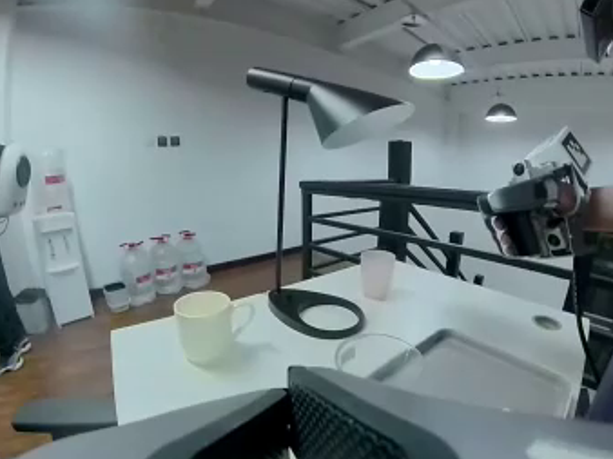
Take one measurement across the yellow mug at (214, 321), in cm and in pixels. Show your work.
True size ~ 11.0 cm
Endpoints: (214, 292), (214, 361)
Apparent size = 361 - 292 = 69 px
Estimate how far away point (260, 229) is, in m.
2.916
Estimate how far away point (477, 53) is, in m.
2.619
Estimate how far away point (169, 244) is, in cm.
237.9
